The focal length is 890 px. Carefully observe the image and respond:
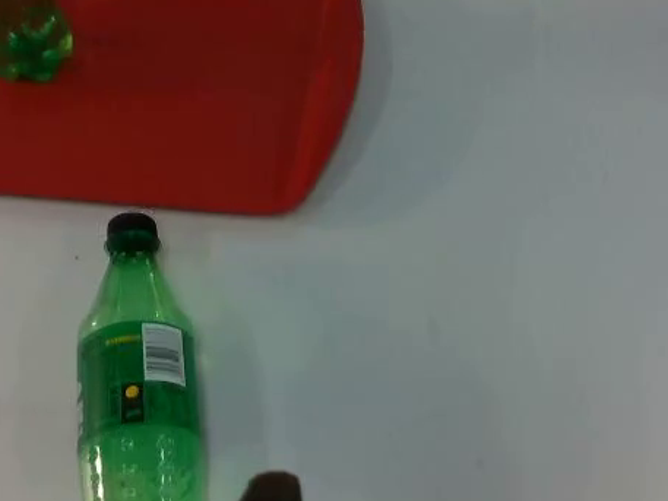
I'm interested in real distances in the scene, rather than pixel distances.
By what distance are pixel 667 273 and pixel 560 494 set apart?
0.523ft

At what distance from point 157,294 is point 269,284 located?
0.081m

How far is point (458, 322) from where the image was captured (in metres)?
0.525

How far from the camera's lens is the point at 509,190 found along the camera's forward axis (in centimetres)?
58.0

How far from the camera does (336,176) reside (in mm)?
592

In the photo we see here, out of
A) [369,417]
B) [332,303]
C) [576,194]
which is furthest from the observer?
[576,194]

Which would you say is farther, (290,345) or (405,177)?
(405,177)

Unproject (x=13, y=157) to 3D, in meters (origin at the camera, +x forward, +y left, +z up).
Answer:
(0.603, 0.213, 0.062)

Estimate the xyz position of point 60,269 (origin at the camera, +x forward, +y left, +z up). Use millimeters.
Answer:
(556, 169, -12)

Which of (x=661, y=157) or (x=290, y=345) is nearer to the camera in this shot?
(x=290, y=345)

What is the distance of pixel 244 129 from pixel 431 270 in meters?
0.168

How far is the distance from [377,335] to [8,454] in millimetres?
216

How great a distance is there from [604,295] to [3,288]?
0.364m

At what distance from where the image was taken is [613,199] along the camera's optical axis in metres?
0.573

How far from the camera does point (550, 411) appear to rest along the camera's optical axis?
0.491 meters

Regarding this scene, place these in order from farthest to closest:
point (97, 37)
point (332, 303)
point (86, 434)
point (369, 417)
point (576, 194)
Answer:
point (97, 37)
point (576, 194)
point (332, 303)
point (369, 417)
point (86, 434)

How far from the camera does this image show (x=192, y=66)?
0.648 meters

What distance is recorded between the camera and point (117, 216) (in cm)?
52.8

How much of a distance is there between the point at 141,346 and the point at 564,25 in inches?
15.84

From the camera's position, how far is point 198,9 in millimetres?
682

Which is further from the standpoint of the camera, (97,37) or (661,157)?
(97,37)

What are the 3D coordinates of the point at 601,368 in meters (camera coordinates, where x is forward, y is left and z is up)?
(0.505, -0.152, -0.068)

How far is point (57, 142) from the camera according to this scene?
2.001 ft
